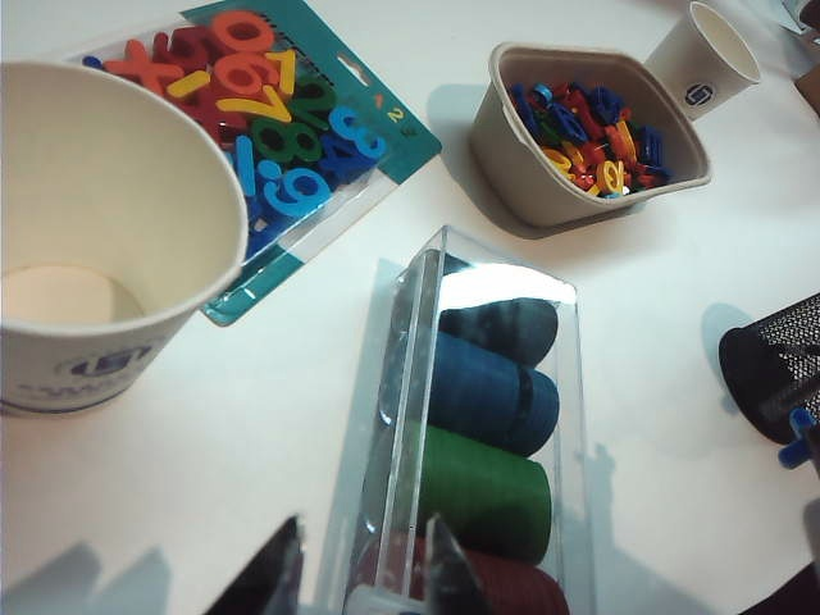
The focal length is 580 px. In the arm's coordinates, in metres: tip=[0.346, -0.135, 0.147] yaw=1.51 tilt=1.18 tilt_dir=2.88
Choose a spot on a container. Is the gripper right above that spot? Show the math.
Container: pixel (531, 186)
Spot straight below the gripper: below the picture
Offset right in the picture ≈ 0.110 m
Offset up in the picture ≈ 0.214 m
Picture right, in the arm's axes = (cos(yaw), sin(yaw)) = (cos(1.51), sin(1.51)) = (0.061, 0.998)
Picture up, in the arm's axes = (-sin(yaw), cos(yaw)) = (-0.998, 0.061)
Move = offset right × picture right + offset up × picture up = 0.110 × (0.061, 0.998) + 0.214 × (-0.998, 0.061) = (-0.207, 0.123) m
New position = tip + move = (0.346, -0.135) + (-0.207, 0.123) = (0.139, -0.012) m
Length of the move = √((-0.207)² + 0.123²) = 0.241 m
Lined up (within 0.02 m)? 0.241 ≥ 0.02, so no
